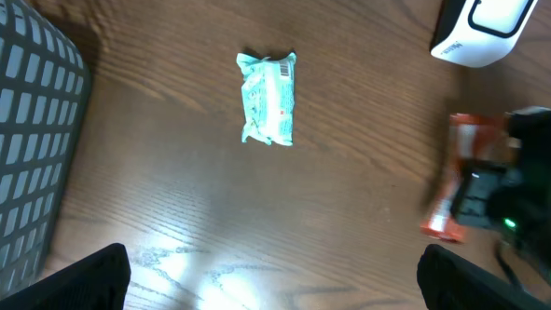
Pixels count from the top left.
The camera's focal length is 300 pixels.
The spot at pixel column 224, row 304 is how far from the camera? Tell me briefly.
431 mm, roughly.
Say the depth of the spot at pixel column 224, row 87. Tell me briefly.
Looks like 418 mm.
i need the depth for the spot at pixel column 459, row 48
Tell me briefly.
Close to 410 mm.
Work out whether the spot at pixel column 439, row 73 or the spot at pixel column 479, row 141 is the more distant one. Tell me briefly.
Farther: the spot at pixel column 439, row 73
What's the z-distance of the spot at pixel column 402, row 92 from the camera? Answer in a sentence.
The depth is 447 mm.
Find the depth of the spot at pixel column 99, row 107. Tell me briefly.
Estimated at 400 mm.
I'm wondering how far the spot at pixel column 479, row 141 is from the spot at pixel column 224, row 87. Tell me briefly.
Just about 343 mm.
